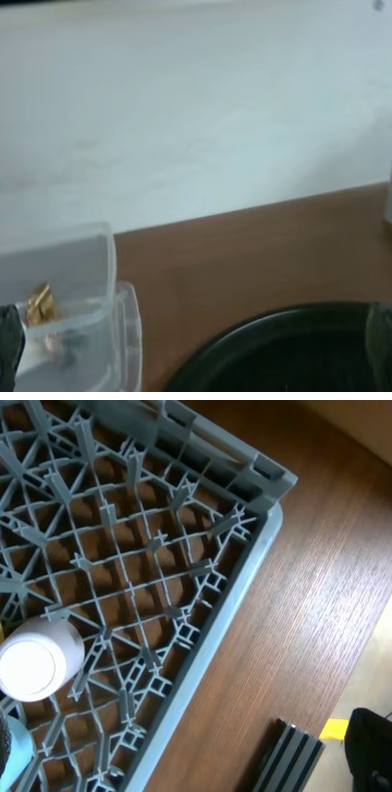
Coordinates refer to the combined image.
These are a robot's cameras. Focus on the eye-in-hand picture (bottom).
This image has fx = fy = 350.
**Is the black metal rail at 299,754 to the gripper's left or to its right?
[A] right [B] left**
A

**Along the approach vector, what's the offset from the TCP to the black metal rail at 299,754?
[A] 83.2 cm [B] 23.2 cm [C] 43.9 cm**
B

